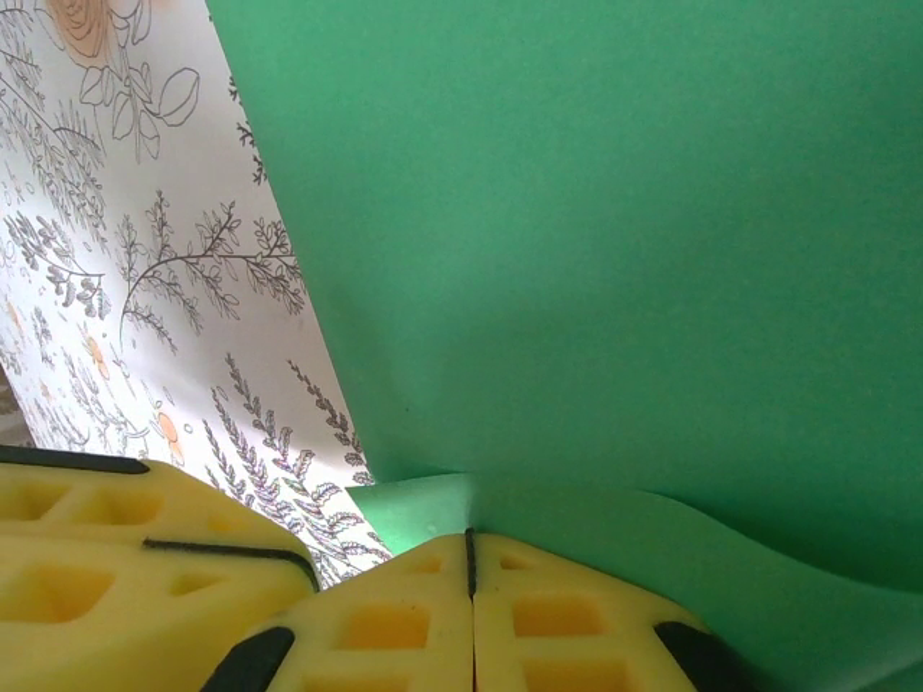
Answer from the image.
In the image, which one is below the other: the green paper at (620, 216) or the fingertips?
The fingertips.
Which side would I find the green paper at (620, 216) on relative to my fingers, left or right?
Right.
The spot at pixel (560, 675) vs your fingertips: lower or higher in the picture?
Lower.
